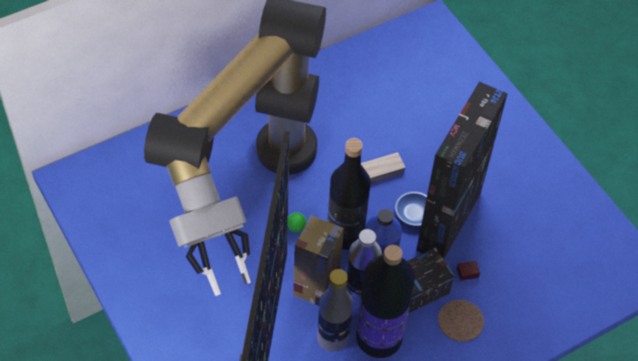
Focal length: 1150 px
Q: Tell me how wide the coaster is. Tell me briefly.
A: Something like 9cm.
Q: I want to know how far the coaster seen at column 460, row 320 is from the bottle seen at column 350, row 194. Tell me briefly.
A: Close to 33cm.
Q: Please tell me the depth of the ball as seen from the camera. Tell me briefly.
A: It's roughly 226cm from the lens.
